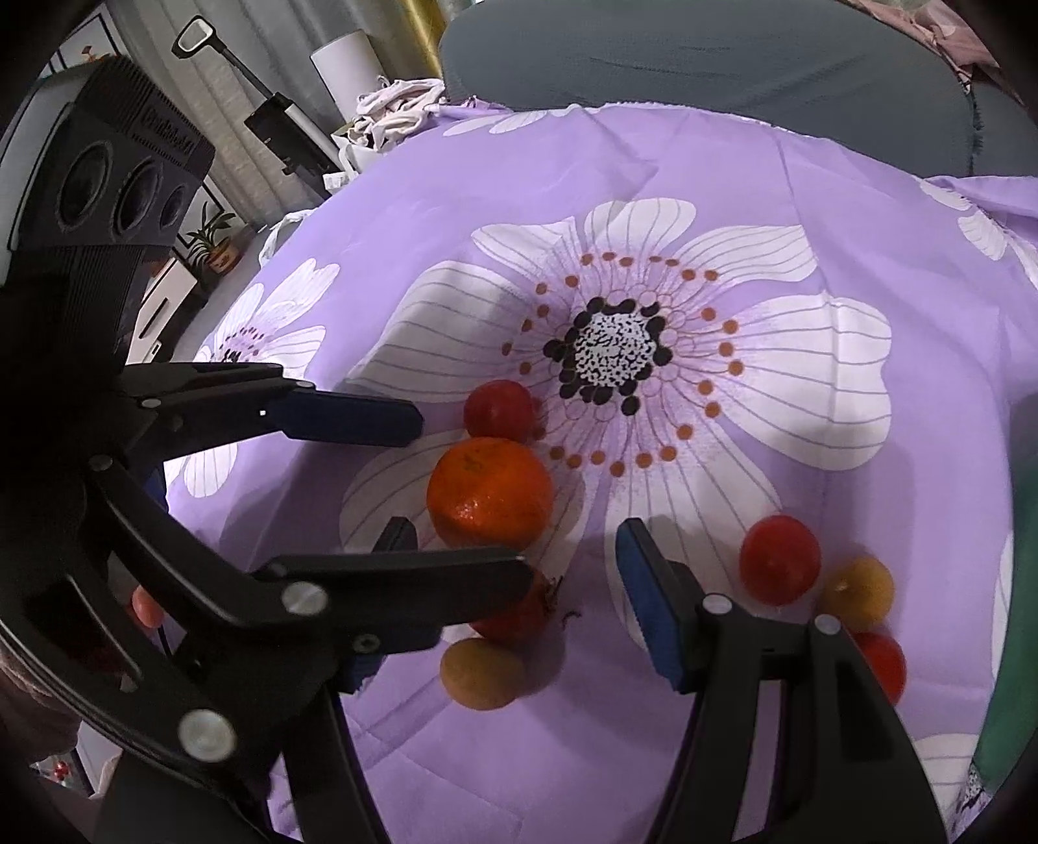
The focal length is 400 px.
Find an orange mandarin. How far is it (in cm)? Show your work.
Position in the image: (490, 491)
Endpoints: (427, 490), (554, 496)
Span in pixels = sqrt((554 - 427)^2 + (496 - 490)^2) = 127 px
Real span ≈ 4.1 cm
Depth = focal length * real span / span in pixels = 400 * 4.1 / 127 = 12.9 cm
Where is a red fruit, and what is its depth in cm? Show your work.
Position in the image: (499, 410)
Endpoints: (464, 405), (538, 415)
Span in pixels = sqrt((538 - 464)^2 + (415 - 405)^2) = 75 px
Real span ≈ 2.9 cm
Depth = focal length * real span / span in pixels = 400 * 2.9 / 75 = 15.5 cm
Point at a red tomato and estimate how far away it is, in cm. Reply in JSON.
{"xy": [512, 623], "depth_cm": 10.7}
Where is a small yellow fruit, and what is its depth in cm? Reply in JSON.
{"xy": [482, 672], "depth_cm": 10.1}
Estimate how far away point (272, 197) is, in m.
1.449
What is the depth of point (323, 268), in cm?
28.5
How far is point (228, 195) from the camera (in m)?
1.463
